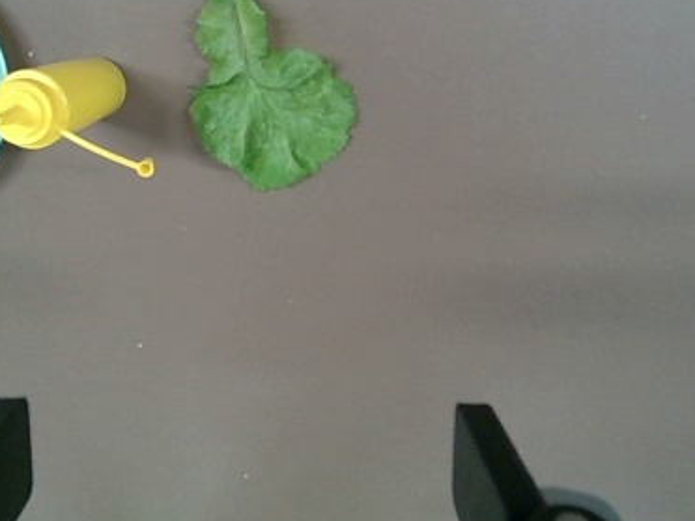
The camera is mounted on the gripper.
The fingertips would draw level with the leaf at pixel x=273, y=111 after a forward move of 0.40m.
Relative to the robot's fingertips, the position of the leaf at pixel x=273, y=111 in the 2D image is higher.
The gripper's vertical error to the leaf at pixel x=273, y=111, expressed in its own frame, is 0.05m up.
